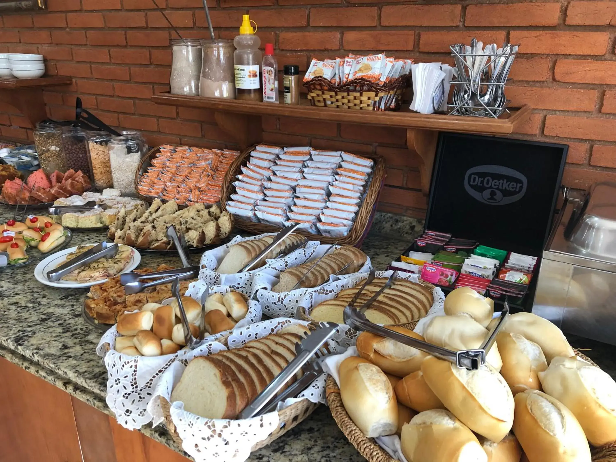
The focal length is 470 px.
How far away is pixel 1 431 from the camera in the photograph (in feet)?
4.33

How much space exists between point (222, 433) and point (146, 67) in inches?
70.0

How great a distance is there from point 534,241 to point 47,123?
2.05m

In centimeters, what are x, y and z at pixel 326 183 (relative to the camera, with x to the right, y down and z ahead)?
(6, -15, 147)

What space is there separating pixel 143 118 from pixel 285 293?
4.76ft

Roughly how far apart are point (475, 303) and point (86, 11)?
218 centimetres

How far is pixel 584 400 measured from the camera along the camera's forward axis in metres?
0.61

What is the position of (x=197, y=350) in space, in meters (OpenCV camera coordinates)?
(-0.19, 0.21, 0.82)

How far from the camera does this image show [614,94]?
1.17m

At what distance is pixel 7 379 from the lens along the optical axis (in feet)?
3.94

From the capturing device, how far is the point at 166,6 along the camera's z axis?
1.86m

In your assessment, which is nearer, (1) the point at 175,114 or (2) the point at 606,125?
(2) the point at 606,125

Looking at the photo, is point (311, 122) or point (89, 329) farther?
point (311, 122)

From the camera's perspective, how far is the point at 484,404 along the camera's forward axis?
59 cm

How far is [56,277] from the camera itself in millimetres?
1252

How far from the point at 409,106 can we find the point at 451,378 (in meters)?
0.80

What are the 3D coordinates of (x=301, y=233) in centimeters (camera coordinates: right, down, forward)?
(-2, 1, 143)

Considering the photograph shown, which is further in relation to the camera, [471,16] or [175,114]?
[175,114]

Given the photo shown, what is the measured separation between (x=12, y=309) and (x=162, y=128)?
112cm

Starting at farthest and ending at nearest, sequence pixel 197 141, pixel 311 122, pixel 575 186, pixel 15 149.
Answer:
pixel 15 149, pixel 197 141, pixel 311 122, pixel 575 186

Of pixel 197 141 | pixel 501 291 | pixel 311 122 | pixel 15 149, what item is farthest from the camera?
pixel 15 149

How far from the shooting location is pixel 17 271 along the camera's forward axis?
138 centimetres

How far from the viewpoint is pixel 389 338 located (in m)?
0.74
